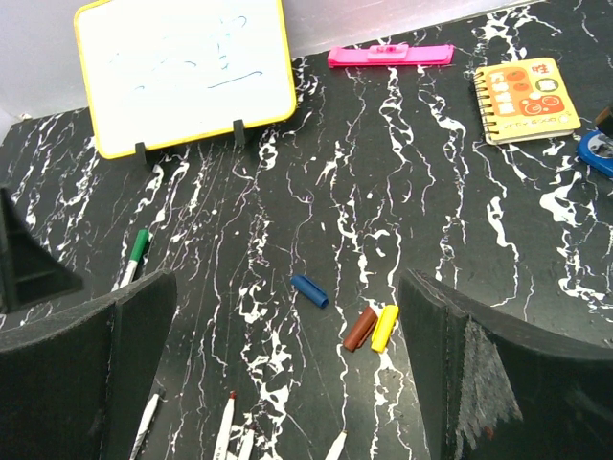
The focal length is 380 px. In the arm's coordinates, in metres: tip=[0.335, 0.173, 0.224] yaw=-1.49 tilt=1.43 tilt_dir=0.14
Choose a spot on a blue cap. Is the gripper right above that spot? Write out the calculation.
Blue cap: at (301, 282)
Going straight down, the gripper lands at: (376, 370)
Offset right in the picture ≈ -0.062 m
Offset up in the picture ≈ 0.085 m
Picture right, in the arm's axes = (cos(yaw), sin(yaw)) = (cos(-1.49), sin(-1.49)) = (0.081, -0.997)
Picture up, in the arm's axes = (-sin(yaw), cos(yaw)) = (0.997, 0.081)
Move = offset right × picture right + offset up × picture up = -0.062 × (0.081, -0.997) + 0.085 × (0.997, 0.081) = (0.080, 0.069) m
New position = tip + move = (0.335, 0.173) + (0.080, 0.069) = (0.415, 0.242) m
Distance to move = √(0.080² + 0.069²) = 0.106 m
Lined up (within 0.02 m)? 0.106 ≥ 0.02, so no
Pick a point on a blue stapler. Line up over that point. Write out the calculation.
Blue stapler: at (595, 149)
Going straight down, the gripper lands at: (376, 370)
Offset right in the picture ≈ 0.222 m
Offset up in the picture ≈ 0.176 m
Picture right, in the arm's axes = (cos(yaw), sin(yaw)) = (cos(-1.49), sin(-1.49)) = (0.081, -0.997)
Picture up, in the arm's axes = (-sin(yaw), cos(yaw)) = (0.997, 0.081)
Move = offset right × picture right + offset up × picture up = 0.222 × (0.081, -0.997) + 0.176 × (0.997, 0.081) = (0.193, -0.207) m
New position = tip + move = (0.335, 0.173) + (0.193, -0.207) = (0.528, -0.034) m
Distance to move = √(0.193² + (-0.207)²) = 0.283 m
Lined up already (within 0.02 m)? 0.283 ≥ 0.02, so no
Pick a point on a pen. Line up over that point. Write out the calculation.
Pen: at (228, 412)
Going straight down, the gripper lands at: (376, 370)
Offset right in the picture ≈ -0.133 m
Offset up in the picture ≈ -0.027 m
Picture right, in the arm's axes = (cos(yaw), sin(yaw)) = (cos(-1.49), sin(-1.49)) = (0.081, -0.997)
Picture up, in the arm's axes = (-sin(yaw), cos(yaw)) = (0.997, 0.081)
Move = offset right × picture right + offset up × picture up = -0.133 × (0.081, -0.997) + (-0.027) × (0.997, 0.081) = (-0.038, 0.130) m
New position = tip + move = (0.335, 0.173) + (-0.038, 0.130) = (0.297, 0.303) m
Distance to move = √((-0.038)² + 0.130²) = 0.135 m
Lined up already (within 0.02 m)? 0.135 ≥ 0.02, so no
